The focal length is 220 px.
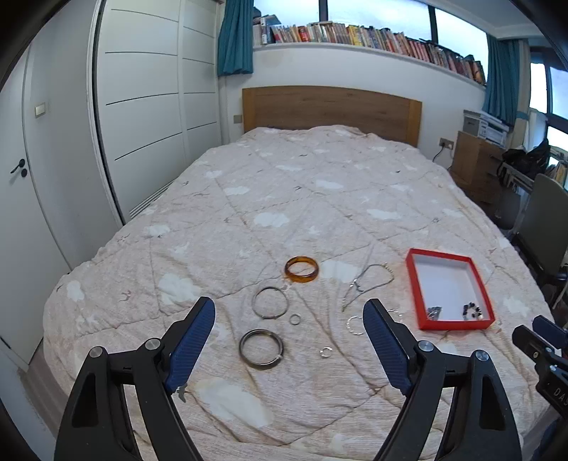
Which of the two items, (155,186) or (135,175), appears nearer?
(135,175)

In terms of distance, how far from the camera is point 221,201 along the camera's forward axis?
29.51 inches

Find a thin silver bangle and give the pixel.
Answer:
(270, 301)

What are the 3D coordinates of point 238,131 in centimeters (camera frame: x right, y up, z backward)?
(-48.7, 107.0, -188.5)

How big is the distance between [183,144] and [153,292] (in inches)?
51.14

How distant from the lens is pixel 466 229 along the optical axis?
0.61 metres

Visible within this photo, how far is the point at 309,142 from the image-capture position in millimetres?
1336

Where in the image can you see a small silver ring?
(294,319)

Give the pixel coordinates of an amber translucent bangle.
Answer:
(302, 269)

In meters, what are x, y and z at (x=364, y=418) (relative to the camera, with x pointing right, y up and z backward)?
(0.112, -0.262, -0.229)

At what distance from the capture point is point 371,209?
71.5 centimetres

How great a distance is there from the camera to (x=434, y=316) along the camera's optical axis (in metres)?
0.35

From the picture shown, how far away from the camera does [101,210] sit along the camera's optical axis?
0.75 metres

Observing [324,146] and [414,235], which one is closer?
[414,235]

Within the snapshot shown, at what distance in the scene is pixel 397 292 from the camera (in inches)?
16.43

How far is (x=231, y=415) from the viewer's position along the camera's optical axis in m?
0.24

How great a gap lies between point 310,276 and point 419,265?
0.28 m

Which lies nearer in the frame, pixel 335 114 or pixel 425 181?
pixel 425 181

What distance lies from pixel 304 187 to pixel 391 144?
965 millimetres

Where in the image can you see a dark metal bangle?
[261, 349]

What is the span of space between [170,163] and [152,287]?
3.710 feet
